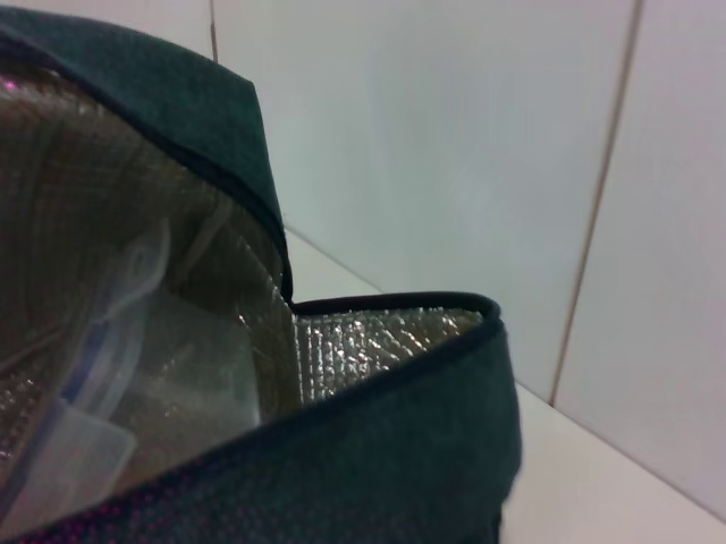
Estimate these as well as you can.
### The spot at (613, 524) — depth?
That's 0.362 meters.

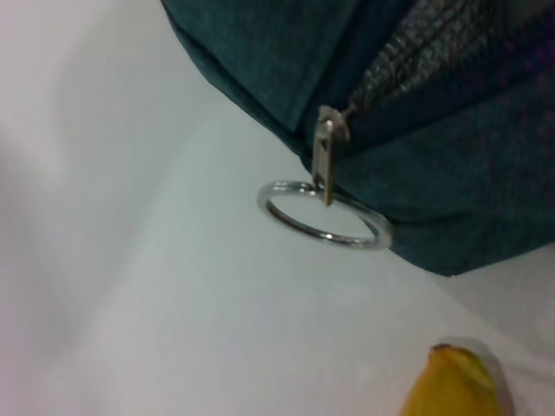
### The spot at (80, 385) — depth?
That's 0.245 meters.

